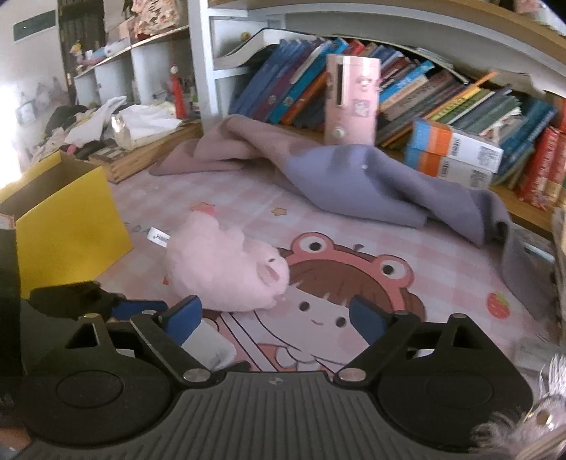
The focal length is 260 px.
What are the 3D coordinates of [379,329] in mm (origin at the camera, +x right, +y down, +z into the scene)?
(42, 38, 95)

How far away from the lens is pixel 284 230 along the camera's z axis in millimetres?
324

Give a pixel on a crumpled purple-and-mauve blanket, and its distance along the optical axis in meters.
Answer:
(354, 180), 0.314 meters

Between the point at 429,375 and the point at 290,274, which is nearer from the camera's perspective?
the point at 429,375

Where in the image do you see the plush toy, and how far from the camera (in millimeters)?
(226, 272), 201 millimeters

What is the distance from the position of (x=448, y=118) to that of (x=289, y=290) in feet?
1.19

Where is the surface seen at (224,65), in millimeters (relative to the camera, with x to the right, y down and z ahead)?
(-104, -353, 459)

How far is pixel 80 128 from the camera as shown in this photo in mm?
598

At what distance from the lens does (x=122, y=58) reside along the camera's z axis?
0.85 m

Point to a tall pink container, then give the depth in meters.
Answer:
(352, 101), 0.336 meters

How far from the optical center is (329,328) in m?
0.22

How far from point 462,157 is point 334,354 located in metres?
0.33

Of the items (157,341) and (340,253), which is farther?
(340,253)

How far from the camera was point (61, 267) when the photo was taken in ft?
0.72

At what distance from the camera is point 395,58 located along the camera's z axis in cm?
32.2

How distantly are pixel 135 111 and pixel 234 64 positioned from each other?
217mm

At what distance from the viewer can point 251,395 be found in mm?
48

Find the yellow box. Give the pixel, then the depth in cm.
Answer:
(71, 226), 22.1 cm

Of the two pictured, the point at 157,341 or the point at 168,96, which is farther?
the point at 168,96

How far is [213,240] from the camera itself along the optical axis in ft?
0.68

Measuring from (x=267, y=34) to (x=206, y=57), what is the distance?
0.13 metres
